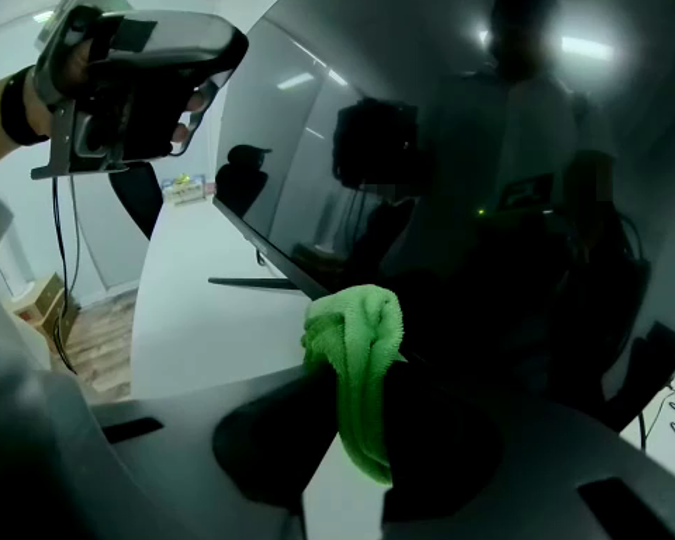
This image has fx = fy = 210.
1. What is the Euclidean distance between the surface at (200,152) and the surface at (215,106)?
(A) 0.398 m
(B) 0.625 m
A
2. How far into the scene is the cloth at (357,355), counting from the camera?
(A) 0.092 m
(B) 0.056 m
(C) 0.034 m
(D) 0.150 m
A
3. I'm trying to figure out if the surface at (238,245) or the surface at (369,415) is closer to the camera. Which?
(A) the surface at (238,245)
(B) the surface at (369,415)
B
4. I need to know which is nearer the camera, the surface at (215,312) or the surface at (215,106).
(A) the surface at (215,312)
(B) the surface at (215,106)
A
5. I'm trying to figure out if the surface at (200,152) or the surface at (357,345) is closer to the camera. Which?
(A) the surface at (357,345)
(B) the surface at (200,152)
A
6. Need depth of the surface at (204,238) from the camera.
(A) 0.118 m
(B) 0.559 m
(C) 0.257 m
B
